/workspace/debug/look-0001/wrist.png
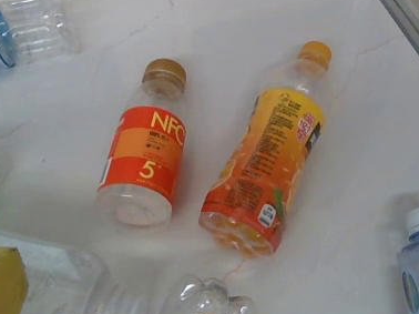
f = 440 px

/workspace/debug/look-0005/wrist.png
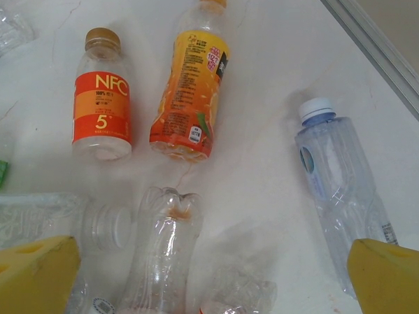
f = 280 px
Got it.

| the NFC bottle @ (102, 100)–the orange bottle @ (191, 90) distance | 9 centimeters |
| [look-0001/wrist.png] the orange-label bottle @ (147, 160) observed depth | 33 centimeters |
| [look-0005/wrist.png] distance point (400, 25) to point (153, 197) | 37 centimeters |
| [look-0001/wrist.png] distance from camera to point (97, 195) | 33 centimeters |
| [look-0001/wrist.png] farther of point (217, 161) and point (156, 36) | Point (156, 36) |
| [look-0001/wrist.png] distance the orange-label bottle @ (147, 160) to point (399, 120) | 24 centimeters |
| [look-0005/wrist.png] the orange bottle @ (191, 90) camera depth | 27 centimeters |
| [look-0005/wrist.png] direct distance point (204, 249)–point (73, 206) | 13 centimeters |
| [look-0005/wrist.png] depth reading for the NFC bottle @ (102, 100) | 27 centimeters |
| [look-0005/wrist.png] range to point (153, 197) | 26 centimeters |
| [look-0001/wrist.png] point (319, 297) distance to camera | 33 centimeters |
